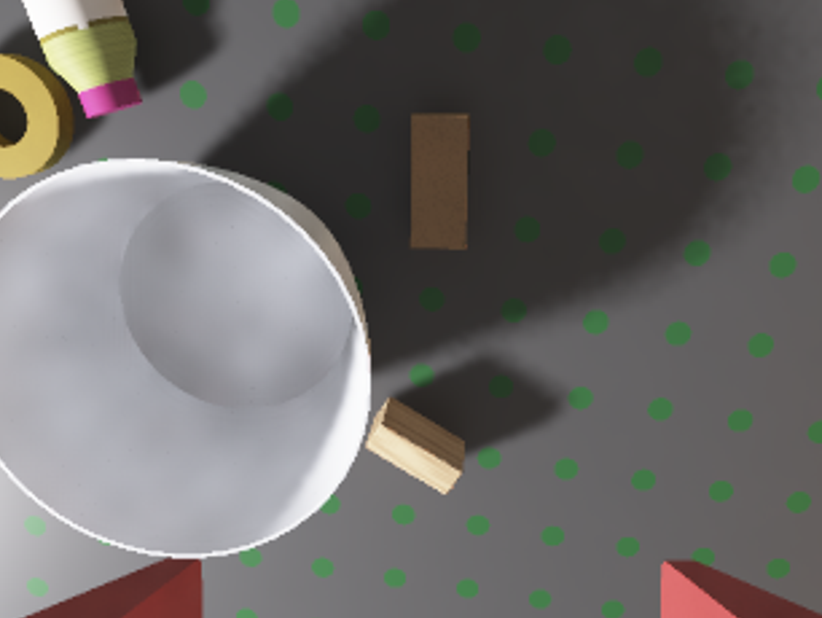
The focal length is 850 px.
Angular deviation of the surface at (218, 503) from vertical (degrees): 11 degrees
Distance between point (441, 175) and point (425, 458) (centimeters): 16.2 centimetres
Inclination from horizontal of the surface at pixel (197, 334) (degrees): 0 degrees
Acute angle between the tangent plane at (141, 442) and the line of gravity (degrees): 13 degrees
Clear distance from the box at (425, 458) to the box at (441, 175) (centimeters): 10.0 centimetres
